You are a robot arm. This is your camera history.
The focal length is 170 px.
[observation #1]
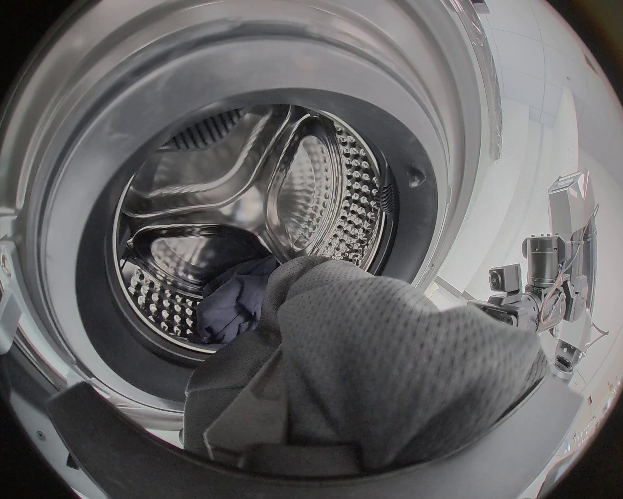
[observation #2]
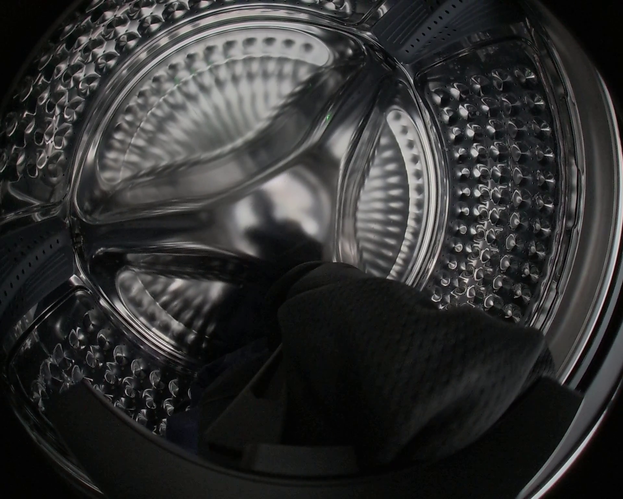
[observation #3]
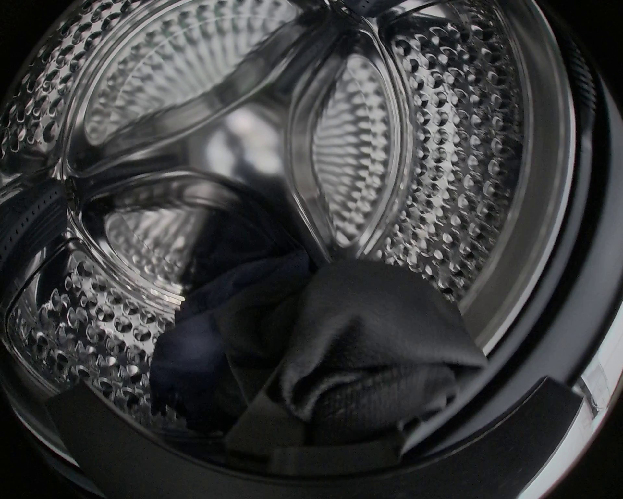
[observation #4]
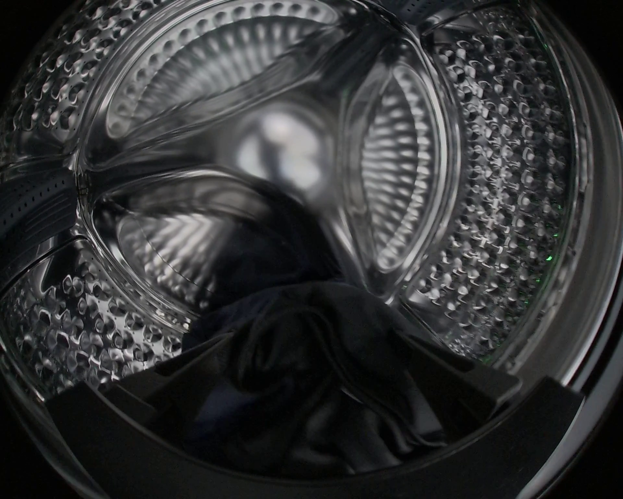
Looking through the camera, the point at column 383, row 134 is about 15 cm away.
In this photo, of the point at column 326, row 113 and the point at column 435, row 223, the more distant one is the point at column 435, row 223.
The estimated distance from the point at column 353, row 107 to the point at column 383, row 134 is 5 cm.
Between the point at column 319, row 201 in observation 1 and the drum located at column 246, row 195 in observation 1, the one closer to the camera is the drum located at column 246, row 195 in observation 1.
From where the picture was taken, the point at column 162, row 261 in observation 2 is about 13 cm away.
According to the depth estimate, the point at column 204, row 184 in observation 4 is 13 cm from the camera.
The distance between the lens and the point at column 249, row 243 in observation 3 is 20 cm.
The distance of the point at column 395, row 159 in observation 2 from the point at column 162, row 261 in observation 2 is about 27 cm.
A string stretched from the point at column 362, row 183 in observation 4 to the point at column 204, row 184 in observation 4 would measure 15 cm.
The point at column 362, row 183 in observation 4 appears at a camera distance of 16 cm.
